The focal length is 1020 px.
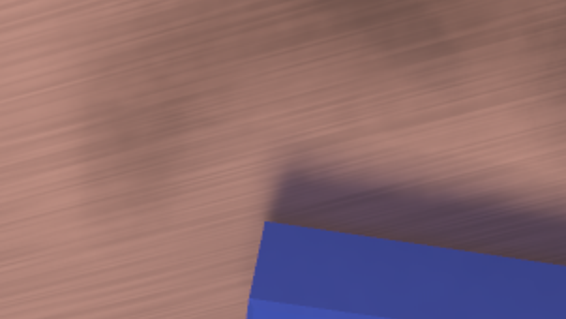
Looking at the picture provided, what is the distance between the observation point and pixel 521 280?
15.6 cm

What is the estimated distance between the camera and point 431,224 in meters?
0.16

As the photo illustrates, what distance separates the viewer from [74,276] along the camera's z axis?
17.1 cm

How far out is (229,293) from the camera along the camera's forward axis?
170 millimetres

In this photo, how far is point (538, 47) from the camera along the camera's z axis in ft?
0.48

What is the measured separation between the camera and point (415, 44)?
148mm

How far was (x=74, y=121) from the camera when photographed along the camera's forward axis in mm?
159

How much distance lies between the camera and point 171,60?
153 mm

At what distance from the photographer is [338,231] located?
163 millimetres
